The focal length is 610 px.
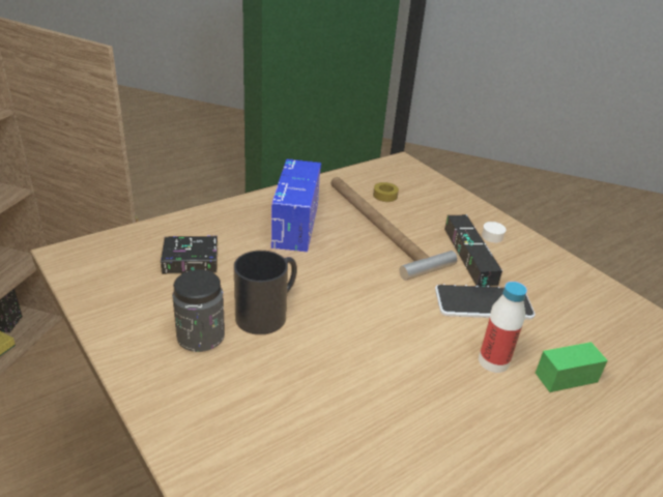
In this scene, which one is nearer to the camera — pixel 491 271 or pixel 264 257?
pixel 264 257

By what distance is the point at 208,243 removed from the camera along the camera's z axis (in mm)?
1056

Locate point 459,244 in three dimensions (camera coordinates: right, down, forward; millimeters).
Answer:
(238, -7, 1121)

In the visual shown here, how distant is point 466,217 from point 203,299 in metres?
0.571

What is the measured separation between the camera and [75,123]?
171.5cm

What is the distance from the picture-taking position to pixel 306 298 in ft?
3.263

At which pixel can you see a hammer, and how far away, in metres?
(397, 236), 1.125 metres

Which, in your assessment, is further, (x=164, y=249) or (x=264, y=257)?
(x=164, y=249)

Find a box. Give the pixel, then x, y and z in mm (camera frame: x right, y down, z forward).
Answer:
[189, 254], at (-237, 9, 1027)

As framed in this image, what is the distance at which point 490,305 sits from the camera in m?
0.997

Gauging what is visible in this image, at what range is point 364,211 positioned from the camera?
120.2 cm

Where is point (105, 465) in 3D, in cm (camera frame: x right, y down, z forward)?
(-64.1, 61.6, 176.2)

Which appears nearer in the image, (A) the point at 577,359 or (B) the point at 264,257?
(A) the point at 577,359

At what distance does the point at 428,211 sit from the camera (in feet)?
4.107

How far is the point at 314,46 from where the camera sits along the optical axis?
2.394 meters

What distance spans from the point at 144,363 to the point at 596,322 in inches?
28.03

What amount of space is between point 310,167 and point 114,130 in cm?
74.5

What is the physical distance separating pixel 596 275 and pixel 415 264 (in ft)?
1.139

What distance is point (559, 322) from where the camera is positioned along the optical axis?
98.6 centimetres
